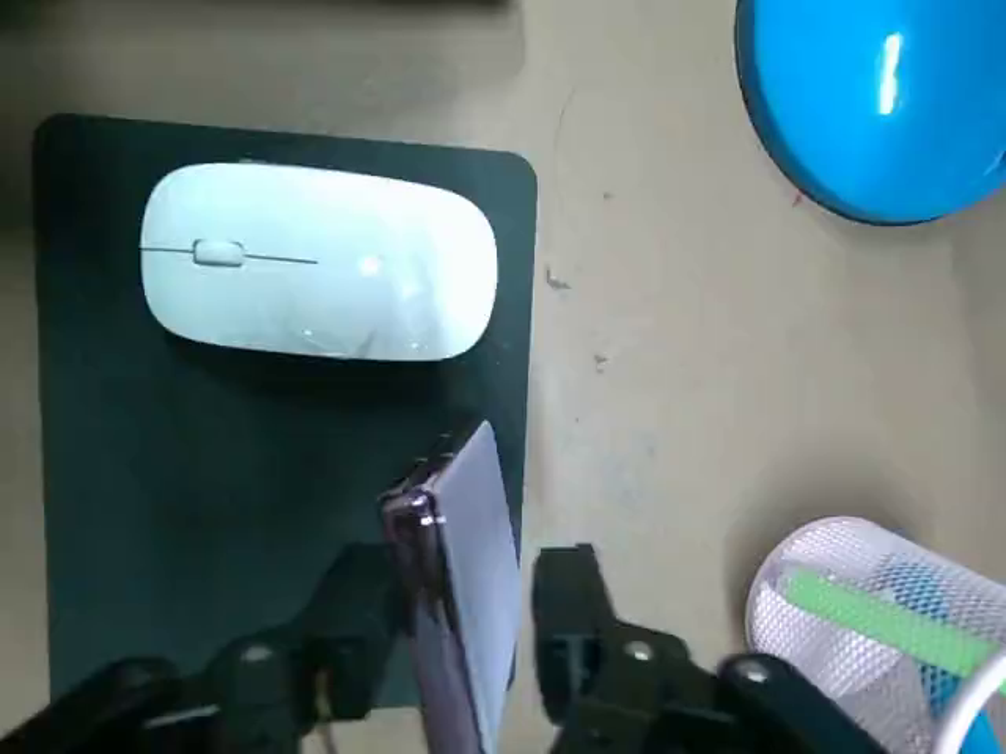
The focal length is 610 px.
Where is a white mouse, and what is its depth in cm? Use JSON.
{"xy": [319, 263], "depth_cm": 18.6}
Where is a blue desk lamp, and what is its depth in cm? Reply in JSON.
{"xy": [873, 95], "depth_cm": 22.8}
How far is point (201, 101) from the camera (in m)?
0.198
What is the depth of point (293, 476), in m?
0.216
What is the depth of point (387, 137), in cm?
20.9
